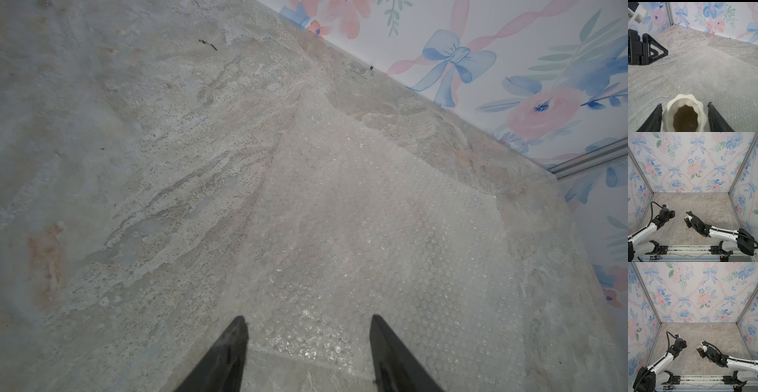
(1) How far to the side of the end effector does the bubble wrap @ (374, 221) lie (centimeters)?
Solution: right by 8.6
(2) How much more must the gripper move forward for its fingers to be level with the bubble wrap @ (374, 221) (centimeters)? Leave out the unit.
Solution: 18.5
